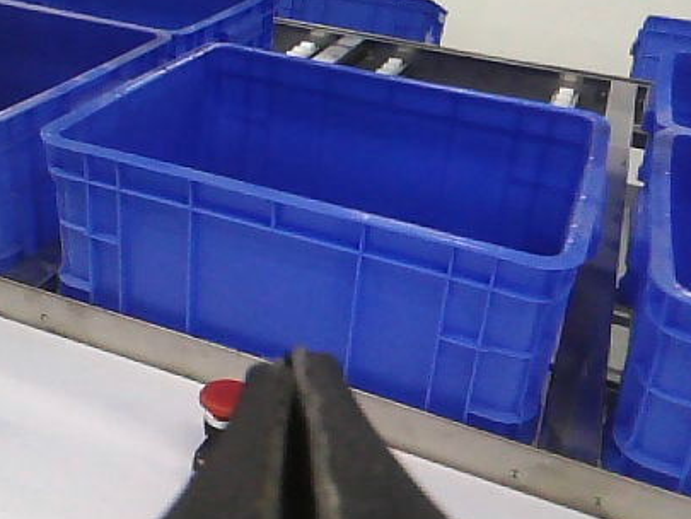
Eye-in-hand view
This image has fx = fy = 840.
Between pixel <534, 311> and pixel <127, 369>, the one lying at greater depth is pixel <127, 369>.
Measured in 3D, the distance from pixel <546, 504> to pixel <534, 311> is 14.4 centimeters.
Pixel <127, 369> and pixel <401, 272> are 25.3 centimeters apart.
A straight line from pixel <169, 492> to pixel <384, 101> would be 46.6 centimeters long.
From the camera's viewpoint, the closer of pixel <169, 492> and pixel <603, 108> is pixel <169, 492>.
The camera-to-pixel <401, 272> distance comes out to 59.9 centimeters.
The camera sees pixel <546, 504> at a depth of 62.4 centimeters.
